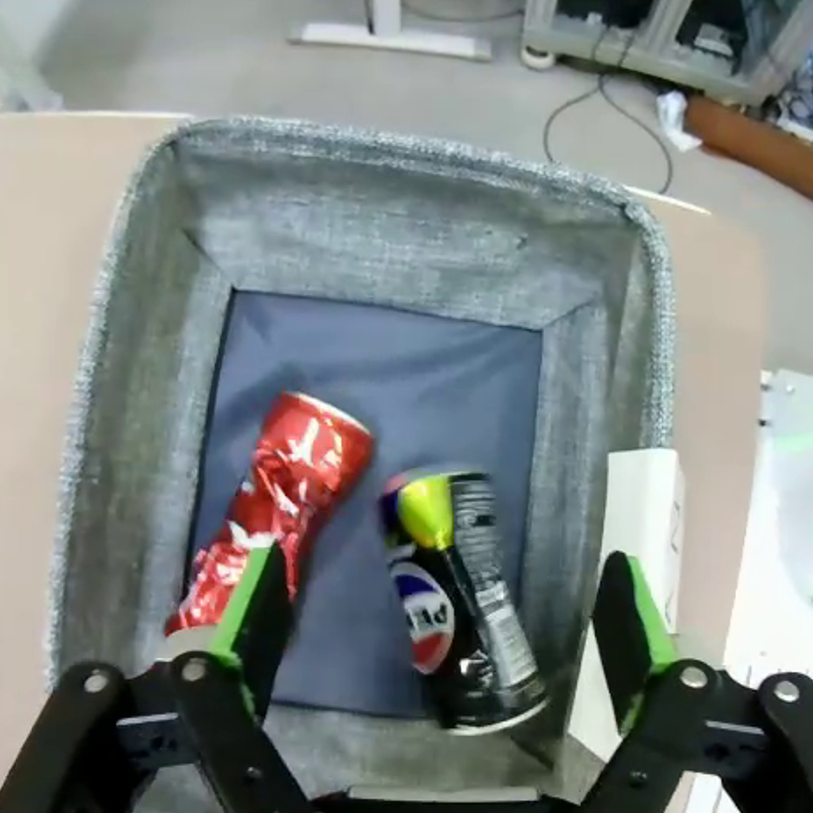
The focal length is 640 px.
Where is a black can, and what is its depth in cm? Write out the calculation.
Location: (460, 597)
Edge pixels: (405, 616), (506, 588)
Apparent size = √((506 - 405)² + (616 - 588)²) = 105 px
True size ≈ 4.5 cm
Distance = focal length · true size / apparent size = 640 · 4.5 / 105 = 27.4 cm
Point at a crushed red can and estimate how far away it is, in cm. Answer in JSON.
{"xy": [277, 507], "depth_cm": 26.1}
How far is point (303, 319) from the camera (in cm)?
32.4
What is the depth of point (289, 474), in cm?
26.1
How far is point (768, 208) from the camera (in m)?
1.269
